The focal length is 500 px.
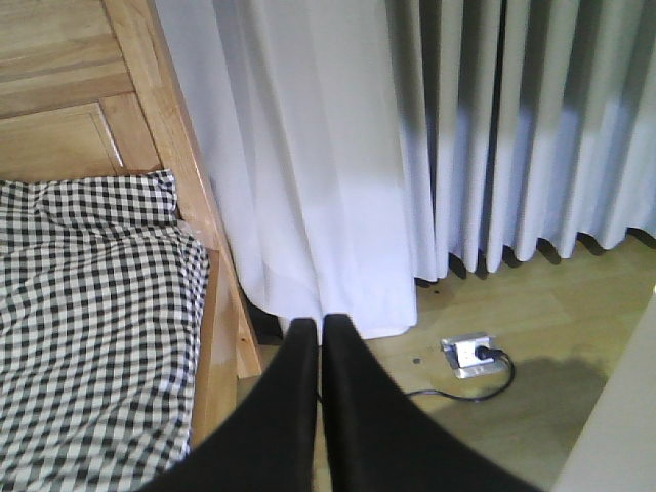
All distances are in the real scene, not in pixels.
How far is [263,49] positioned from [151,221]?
37.1 centimetres

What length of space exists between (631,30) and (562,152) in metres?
0.309

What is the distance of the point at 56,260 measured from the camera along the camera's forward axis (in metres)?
0.810

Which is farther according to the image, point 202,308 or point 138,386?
point 202,308

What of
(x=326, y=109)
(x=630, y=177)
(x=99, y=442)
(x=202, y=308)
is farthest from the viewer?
(x=630, y=177)

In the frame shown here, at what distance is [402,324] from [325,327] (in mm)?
1211

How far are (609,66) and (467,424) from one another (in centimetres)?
84.8

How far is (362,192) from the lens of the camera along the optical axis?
1.104 meters

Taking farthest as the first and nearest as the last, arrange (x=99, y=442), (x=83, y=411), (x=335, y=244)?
(x=335, y=244) > (x=83, y=411) > (x=99, y=442)

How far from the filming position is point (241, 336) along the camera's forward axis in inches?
47.00

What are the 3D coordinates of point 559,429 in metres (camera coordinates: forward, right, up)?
(1.077, 0.509, -0.428)

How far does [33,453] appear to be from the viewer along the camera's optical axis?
0.545 m

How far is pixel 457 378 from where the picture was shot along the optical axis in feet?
3.977

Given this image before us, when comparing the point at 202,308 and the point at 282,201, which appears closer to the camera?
the point at 202,308

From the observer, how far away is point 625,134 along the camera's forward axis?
1.280 meters

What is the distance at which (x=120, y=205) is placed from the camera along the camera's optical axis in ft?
3.008

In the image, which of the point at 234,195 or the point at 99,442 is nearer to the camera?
the point at 99,442

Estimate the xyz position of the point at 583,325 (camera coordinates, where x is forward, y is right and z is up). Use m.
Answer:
(1.289, 0.671, -0.250)

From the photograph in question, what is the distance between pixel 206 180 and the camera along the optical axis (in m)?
1.005

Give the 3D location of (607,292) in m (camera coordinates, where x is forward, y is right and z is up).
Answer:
(1.365, 0.774, -0.177)

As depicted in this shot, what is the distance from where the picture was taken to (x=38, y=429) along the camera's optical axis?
1.895ft

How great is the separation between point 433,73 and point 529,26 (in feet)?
0.793

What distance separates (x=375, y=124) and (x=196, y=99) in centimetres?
36.1
